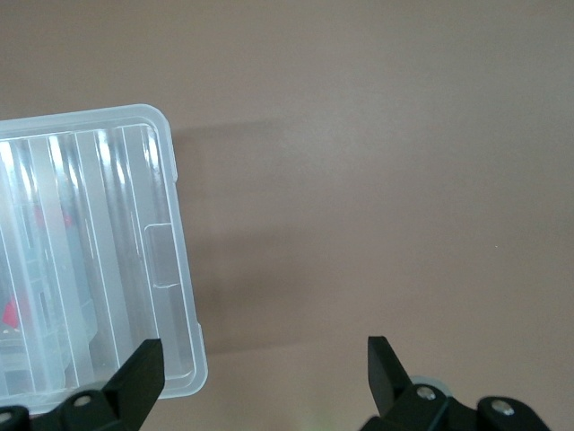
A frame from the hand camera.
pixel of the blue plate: blue plate not found
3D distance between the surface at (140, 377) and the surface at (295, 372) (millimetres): 601
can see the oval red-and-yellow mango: no
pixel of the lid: (91, 269)
